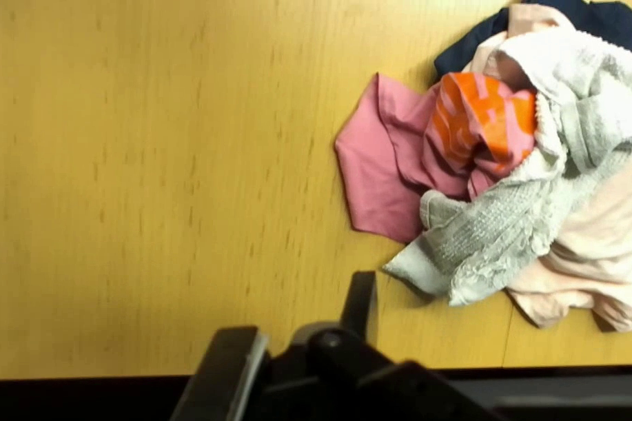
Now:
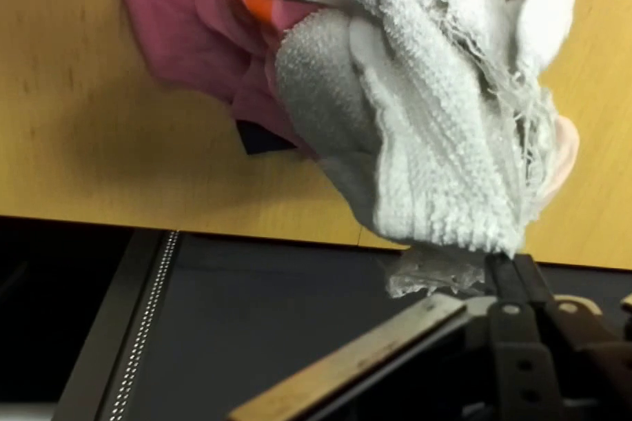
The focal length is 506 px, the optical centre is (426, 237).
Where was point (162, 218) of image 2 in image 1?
hidden
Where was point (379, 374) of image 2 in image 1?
on the gripper
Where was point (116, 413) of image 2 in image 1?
out of view
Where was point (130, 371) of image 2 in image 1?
out of view
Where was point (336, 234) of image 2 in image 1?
[484, 352]
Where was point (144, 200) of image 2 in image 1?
hidden
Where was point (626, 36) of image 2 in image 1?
out of view
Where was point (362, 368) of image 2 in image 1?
on the gripper
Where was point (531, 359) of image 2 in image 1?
on the gripper
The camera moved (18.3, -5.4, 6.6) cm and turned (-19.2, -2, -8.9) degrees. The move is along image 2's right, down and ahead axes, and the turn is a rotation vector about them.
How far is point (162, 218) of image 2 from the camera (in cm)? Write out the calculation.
Match in image 1: hidden, so can't triangulate
Depth by eye ≈ 50.2 cm
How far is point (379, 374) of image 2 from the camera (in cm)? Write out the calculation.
Match in image 1: it moves with the camera, so can't triangulate
Depth by eye ≈ 10.1 cm
